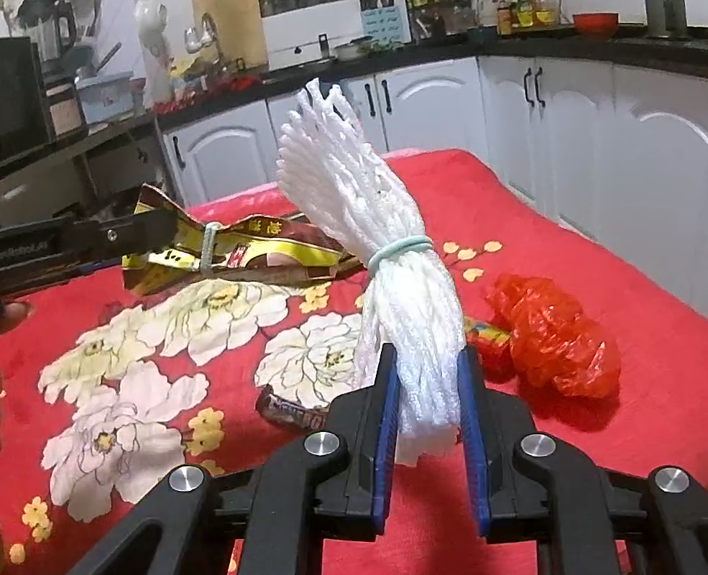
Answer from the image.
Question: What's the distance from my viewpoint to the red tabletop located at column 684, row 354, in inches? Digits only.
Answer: 9.2

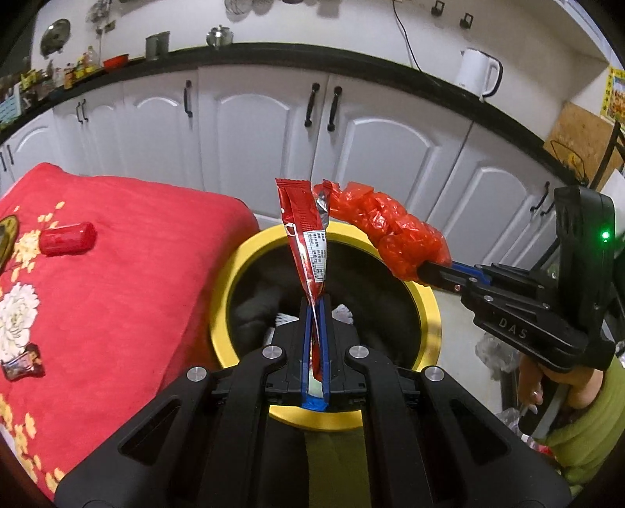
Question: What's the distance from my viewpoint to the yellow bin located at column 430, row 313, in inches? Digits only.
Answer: 10.3

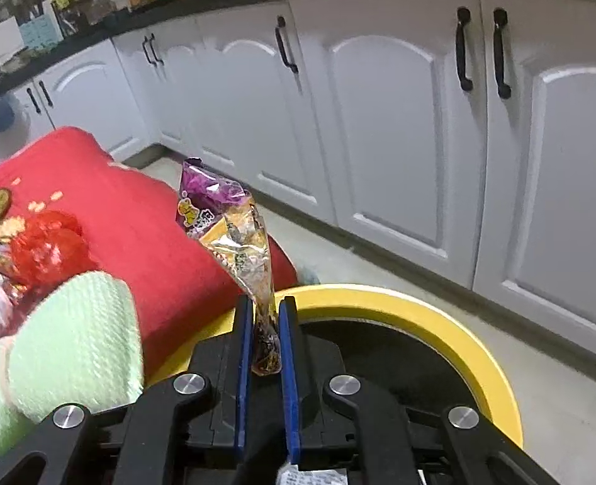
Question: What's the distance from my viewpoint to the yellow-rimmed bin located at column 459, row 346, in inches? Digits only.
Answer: 9.8

